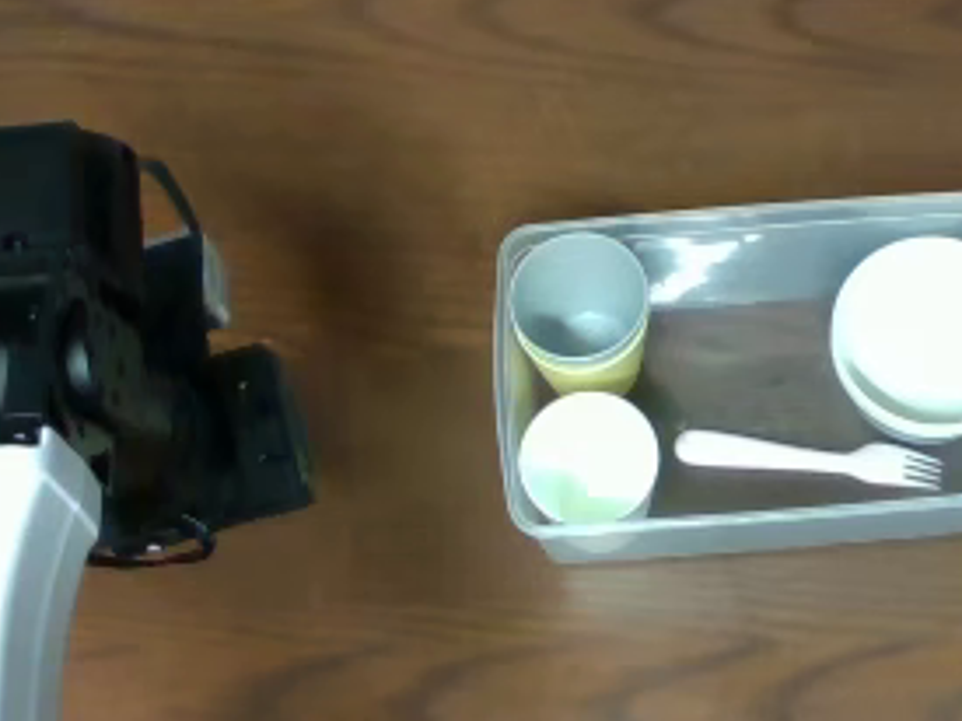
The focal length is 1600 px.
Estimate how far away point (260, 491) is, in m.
0.651
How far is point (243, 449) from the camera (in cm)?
65.5
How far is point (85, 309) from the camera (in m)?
0.499
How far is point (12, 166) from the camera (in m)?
0.550
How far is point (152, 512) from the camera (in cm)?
63.4
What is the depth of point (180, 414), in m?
0.608
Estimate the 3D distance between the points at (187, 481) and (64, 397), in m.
0.144
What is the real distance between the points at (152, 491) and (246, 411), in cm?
6.2
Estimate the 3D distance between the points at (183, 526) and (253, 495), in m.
0.032
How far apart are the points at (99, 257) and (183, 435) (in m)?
0.077
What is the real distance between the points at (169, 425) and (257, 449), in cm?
6.0
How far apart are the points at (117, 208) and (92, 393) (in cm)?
11.3
